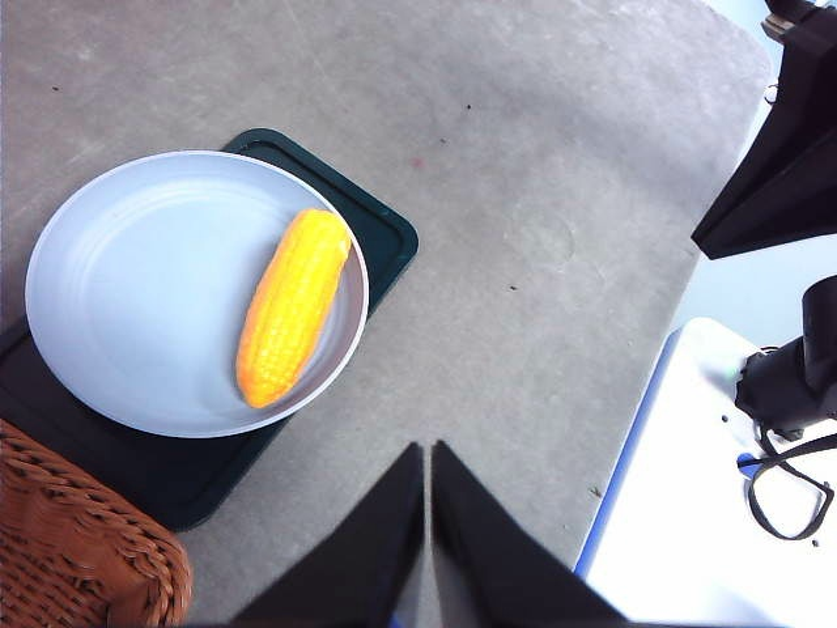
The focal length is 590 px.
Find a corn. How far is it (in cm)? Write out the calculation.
Location: (292, 305)
Endpoints: (250, 406), (328, 212)
Apparent span = sqrt((328 - 250)^2 + (406 - 212)^2) = 209 px
True span ≈ 14.2 cm
Depth = focal length * true span / apparent span = 590 * 14.2 / 209 = 40.1 cm
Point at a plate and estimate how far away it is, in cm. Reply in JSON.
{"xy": [118, 302], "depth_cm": 38.4}
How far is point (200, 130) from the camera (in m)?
0.466
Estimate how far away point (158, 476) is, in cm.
34.6
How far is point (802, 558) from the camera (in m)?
0.432
